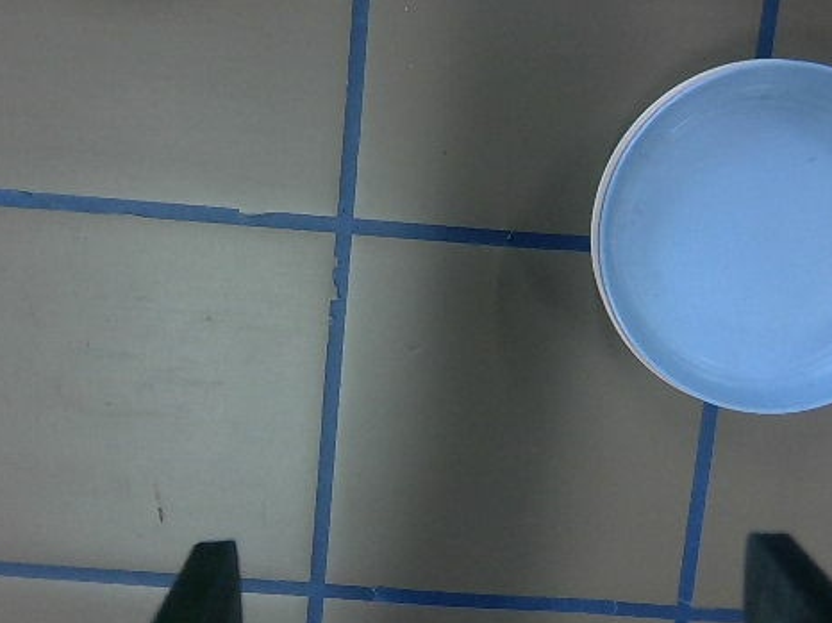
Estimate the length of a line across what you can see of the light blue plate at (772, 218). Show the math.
Physical span ≈ 20.8 cm
Edges: (757, 412), (786, 61)
Span in the image = √((786 − 757)² + (412 − 61)²) = 352 px
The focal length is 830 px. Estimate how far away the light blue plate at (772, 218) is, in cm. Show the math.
Distance from the camera = focal length × physical span ÷ span in the image = 830 × 20.8 ÷ 352 = 49.0 cm
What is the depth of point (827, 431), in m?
0.54
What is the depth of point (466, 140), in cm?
50.1
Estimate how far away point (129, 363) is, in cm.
51.5
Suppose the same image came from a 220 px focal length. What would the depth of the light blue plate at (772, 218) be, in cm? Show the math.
Distance from the camera = focal length × physical span ÷ span in the image = 220 × 20.8 ÷ 352 = 13.0 cm
